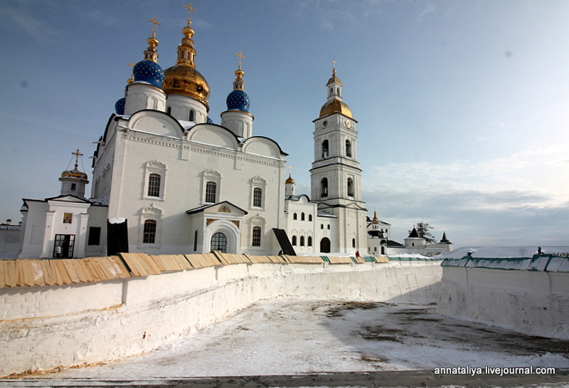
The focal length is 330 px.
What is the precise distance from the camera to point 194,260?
307 inches

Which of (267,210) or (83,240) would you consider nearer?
(83,240)

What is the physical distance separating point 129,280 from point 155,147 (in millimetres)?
13329

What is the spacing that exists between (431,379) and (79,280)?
5159 millimetres

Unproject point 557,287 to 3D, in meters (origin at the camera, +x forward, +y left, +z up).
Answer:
(7.16, -5.94, -2.02)

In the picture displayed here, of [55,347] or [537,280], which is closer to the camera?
[55,347]

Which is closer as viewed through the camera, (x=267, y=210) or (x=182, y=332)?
(x=182, y=332)

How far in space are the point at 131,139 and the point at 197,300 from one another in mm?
12312

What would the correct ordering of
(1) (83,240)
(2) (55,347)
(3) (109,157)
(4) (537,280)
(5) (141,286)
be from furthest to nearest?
1. (3) (109,157)
2. (1) (83,240)
3. (4) (537,280)
4. (5) (141,286)
5. (2) (55,347)

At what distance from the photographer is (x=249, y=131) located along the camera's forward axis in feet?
79.4

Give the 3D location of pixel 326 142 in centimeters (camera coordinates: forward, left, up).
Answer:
(3428, -433, 540)

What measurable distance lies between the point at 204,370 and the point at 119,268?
2.20 metres

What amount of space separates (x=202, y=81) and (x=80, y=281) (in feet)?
66.8

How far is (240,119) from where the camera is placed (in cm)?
2402

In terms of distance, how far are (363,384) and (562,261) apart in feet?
19.5

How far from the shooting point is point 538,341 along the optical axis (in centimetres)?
670

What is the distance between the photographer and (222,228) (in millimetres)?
17531

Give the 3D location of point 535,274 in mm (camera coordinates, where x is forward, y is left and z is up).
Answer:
(7613, -5794, -1857)

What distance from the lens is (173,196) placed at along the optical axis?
1772cm

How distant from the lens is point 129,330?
542cm

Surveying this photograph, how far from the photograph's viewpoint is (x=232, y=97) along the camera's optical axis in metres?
24.5

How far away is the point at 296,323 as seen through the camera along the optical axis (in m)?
8.64

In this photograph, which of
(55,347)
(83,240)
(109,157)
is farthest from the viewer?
(109,157)
